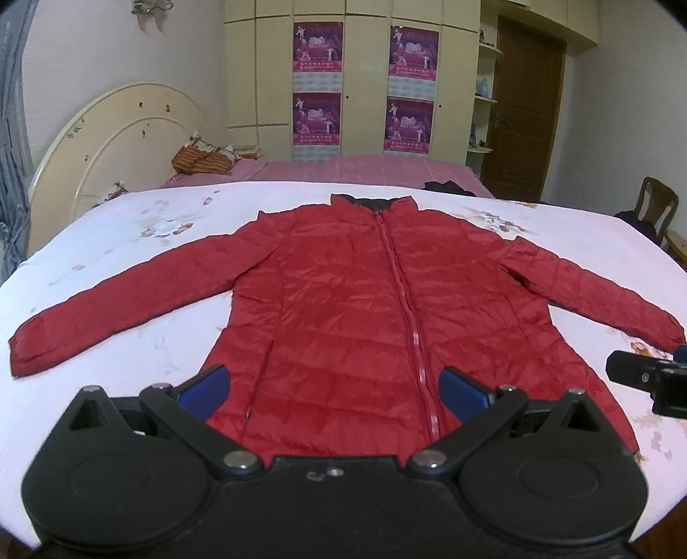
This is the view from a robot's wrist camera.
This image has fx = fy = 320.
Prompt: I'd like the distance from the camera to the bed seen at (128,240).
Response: Around 0.55m.

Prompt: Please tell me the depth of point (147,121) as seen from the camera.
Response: Around 1.28m.

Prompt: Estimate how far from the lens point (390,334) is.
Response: Around 0.35m.

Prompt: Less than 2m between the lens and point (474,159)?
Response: No.

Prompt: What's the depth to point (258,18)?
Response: Around 1.78m.

